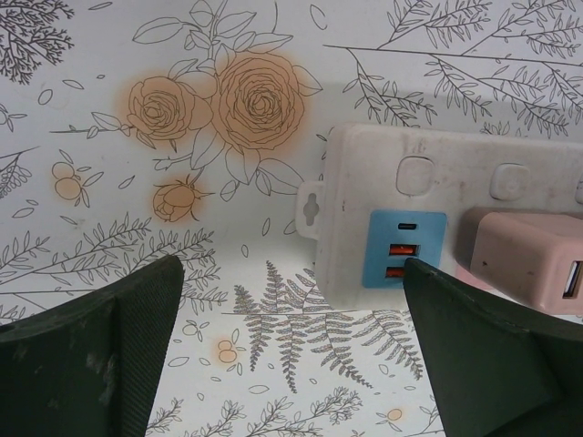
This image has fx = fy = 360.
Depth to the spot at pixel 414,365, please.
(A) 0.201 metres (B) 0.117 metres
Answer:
A
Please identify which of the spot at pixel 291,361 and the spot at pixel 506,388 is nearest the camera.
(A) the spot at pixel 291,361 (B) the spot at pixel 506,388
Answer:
B
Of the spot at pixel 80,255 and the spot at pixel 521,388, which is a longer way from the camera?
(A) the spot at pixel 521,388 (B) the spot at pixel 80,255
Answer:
B
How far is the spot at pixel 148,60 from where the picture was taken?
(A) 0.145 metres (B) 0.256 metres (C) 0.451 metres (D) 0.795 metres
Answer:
A
